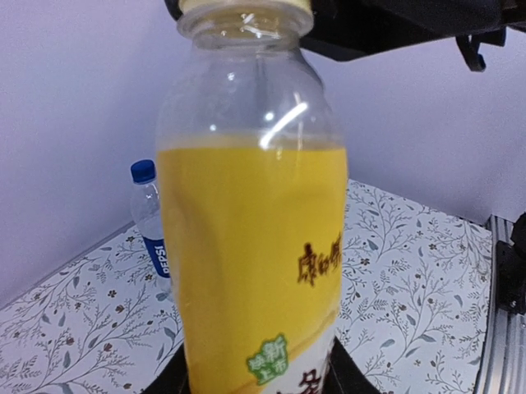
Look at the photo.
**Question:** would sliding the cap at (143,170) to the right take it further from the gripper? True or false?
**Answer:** False

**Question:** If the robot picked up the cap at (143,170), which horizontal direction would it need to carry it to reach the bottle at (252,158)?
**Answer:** Right

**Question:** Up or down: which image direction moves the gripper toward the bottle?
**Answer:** Up

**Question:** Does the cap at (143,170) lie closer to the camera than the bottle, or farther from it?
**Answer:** Farther

